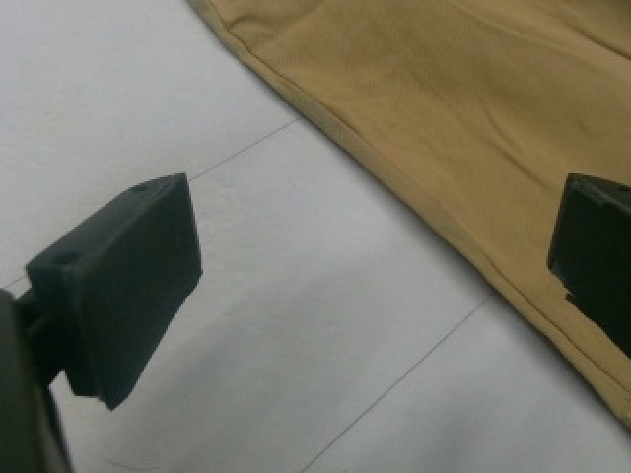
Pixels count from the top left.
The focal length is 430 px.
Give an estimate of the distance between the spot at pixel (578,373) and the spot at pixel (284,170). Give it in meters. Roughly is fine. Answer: 0.12 meters
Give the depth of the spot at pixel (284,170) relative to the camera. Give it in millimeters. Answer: 154 millimeters
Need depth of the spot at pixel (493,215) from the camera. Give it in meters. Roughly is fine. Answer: 0.15 meters
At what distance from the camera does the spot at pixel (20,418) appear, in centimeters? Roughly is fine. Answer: 5 centimeters
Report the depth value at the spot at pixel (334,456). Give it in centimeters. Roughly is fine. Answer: 11 centimeters
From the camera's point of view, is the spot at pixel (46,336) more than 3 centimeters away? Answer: Yes
